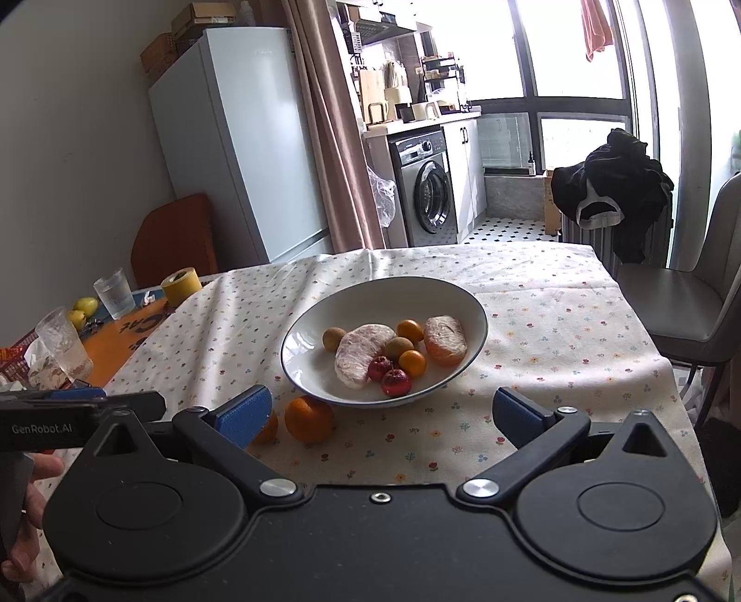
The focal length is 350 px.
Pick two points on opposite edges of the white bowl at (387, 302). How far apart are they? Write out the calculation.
Real size ≈ 20.3 cm
Opposite edges: (281, 362), (487, 323)
Size in pixels = √((487 − 281)² + (362 − 323)²) = 210 px
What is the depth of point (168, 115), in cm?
102.8
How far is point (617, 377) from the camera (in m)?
0.254
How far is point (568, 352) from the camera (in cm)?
30.7
